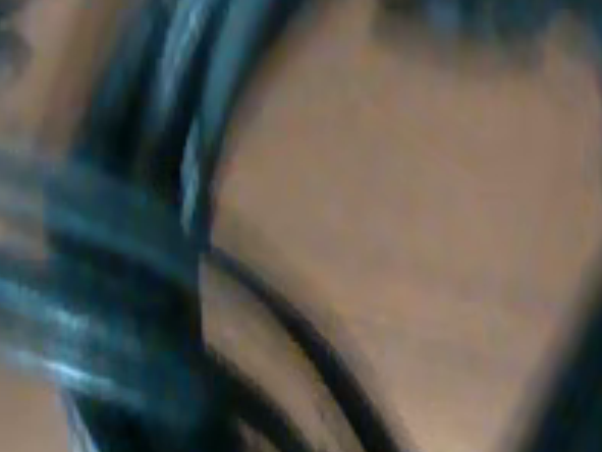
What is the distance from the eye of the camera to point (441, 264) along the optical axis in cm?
33.2

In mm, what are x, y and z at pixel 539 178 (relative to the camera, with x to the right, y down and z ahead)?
(74, -15, 300)

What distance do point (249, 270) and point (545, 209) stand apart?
18.9 cm

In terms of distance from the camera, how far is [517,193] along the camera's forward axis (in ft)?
1.01

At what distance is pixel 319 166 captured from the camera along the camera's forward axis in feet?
1.39

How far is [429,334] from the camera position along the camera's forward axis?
32.6 cm

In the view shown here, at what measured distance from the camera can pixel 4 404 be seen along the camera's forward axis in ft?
2.32

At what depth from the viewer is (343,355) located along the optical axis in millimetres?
367

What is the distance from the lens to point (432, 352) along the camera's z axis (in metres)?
0.32

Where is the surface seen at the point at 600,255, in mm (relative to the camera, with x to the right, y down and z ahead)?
(83, 8, 266)

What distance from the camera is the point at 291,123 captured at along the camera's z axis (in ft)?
1.50

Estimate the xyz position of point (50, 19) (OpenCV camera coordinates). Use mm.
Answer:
(-183, -155, 796)

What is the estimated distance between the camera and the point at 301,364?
0.39 metres
